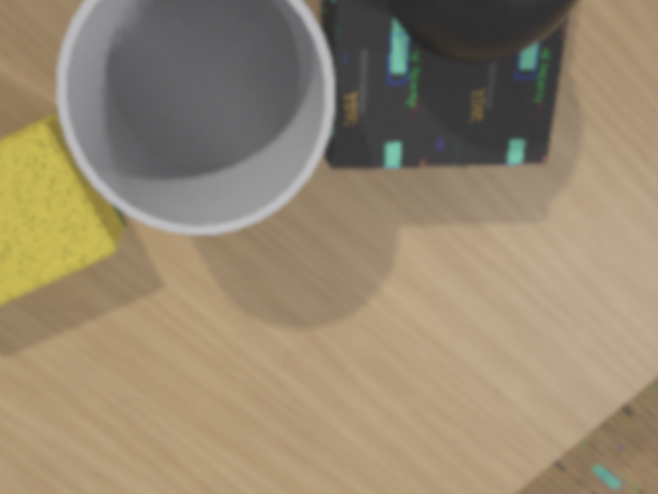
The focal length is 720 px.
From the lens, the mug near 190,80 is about 32.6 cm away.
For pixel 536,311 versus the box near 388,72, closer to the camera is the box near 388,72.
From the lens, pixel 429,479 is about 41.8 cm away.
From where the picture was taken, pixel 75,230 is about 30.3 cm away.
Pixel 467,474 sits 42.0 cm from the camera.
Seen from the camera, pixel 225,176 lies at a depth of 32.0 cm.
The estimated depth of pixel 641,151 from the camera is 37.0 cm.
